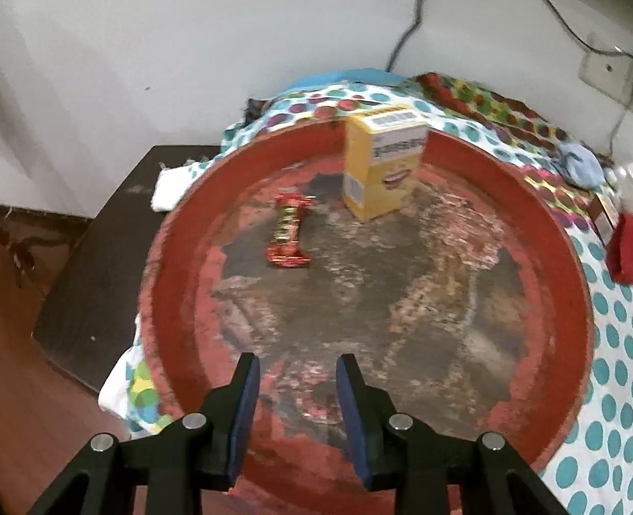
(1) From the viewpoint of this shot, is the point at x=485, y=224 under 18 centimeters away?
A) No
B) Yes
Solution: A
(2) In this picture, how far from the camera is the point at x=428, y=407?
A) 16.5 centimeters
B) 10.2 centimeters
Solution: A
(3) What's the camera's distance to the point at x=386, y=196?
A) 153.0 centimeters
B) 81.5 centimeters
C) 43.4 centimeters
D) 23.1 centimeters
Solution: D
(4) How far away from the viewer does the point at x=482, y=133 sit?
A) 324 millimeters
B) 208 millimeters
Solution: A
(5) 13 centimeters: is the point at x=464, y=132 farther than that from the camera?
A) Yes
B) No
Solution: A
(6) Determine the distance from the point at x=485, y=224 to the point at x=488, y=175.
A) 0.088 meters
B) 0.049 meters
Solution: B
